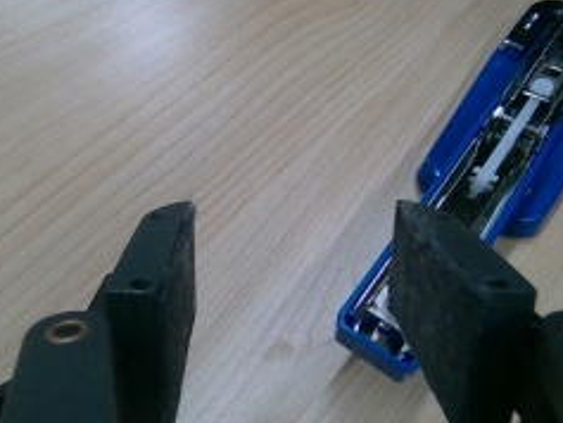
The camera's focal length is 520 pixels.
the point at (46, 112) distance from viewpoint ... 24 cm
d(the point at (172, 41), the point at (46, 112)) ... 8 cm
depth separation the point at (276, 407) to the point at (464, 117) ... 6 cm
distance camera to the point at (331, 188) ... 21 cm
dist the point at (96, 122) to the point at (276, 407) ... 15 cm
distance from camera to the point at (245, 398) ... 16 cm
